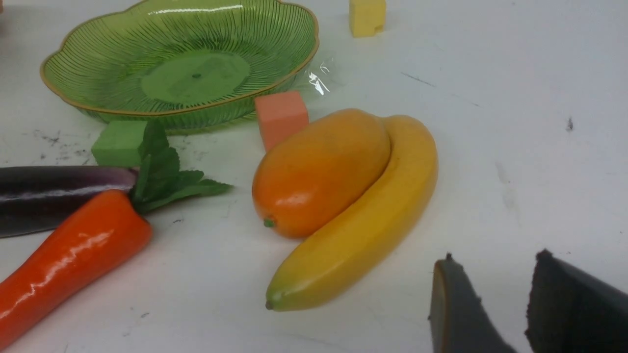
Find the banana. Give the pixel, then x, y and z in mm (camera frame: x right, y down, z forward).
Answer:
[363,221], at (22, 20, 244)

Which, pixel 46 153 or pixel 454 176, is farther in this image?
pixel 46 153

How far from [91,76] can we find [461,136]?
333 millimetres

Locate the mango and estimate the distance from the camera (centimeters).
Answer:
[319, 171], 25.0 centimeters

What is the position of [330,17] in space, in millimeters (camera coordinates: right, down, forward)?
(9, -196, 523)

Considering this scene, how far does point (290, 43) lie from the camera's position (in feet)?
1.438

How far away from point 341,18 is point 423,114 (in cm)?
20.9

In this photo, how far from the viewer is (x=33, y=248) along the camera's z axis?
0.285 meters

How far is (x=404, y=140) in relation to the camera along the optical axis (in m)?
0.290

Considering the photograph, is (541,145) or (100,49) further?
(100,49)

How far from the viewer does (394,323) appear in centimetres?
23.4

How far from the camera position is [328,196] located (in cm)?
25.0

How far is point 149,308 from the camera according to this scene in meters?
0.248

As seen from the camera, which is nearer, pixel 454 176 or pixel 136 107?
pixel 454 176

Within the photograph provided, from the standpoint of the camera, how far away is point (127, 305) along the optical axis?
0.250 metres

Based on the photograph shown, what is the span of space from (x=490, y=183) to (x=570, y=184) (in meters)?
0.052

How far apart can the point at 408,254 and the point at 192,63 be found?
0.308m

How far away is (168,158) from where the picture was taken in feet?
0.980

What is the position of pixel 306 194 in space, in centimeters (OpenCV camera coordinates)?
(-0.9, 0.6, 24.4)
